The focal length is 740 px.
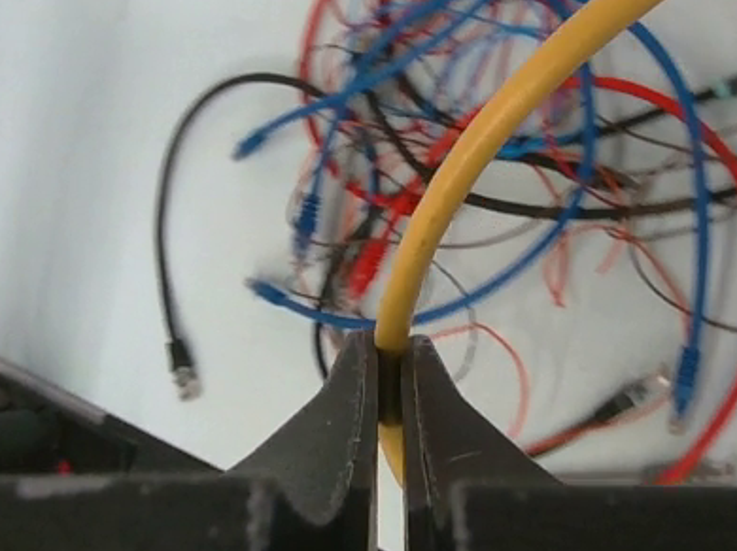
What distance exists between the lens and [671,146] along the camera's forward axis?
350 mm

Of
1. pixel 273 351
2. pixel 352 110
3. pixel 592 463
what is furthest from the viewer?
pixel 273 351

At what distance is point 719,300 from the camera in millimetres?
339

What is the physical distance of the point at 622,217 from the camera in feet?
1.11

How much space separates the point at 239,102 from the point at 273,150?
0.05m

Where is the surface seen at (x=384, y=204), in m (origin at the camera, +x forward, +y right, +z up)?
(0.432, 0.010, 0.041)

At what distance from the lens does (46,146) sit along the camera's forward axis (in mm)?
639

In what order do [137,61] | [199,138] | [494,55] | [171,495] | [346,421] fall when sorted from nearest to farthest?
[171,495], [346,421], [494,55], [199,138], [137,61]

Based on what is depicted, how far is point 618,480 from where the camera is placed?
1.172ft

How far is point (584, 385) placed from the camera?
1.223 ft

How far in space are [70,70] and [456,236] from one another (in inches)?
15.57

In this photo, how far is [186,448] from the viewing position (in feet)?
1.74

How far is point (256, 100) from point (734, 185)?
310 millimetres

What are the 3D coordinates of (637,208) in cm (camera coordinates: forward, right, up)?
(33.7, 12.5, 3.1)

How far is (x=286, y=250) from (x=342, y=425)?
0.40m

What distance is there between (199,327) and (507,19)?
29.2 cm

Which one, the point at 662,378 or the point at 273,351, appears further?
the point at 273,351

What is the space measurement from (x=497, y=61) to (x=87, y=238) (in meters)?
0.37

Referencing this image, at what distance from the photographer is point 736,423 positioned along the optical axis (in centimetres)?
33.3

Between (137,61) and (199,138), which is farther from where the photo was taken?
(137,61)

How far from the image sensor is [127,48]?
0.59m

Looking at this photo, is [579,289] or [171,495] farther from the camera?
[579,289]

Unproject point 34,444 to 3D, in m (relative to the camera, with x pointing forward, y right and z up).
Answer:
(0.573, -0.254, -0.129)
